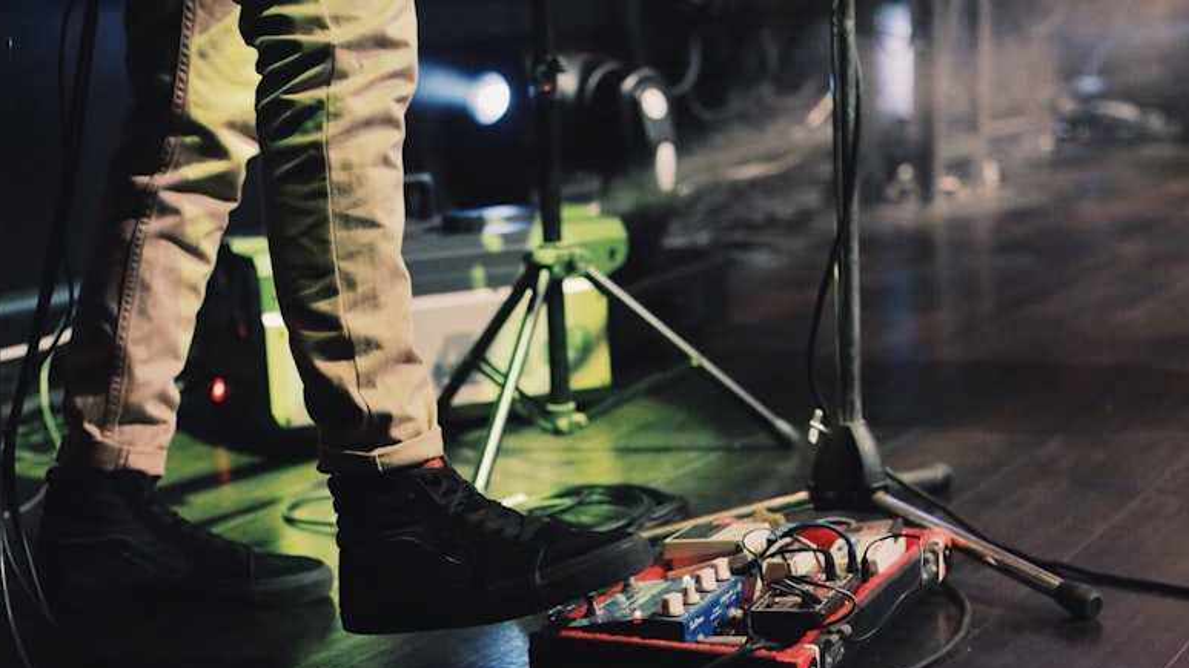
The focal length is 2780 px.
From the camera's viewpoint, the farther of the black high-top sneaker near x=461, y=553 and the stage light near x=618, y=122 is the stage light.
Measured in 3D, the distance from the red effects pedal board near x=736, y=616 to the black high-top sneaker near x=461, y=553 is 24 centimetres.
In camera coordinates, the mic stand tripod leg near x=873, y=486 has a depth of 257 centimetres.
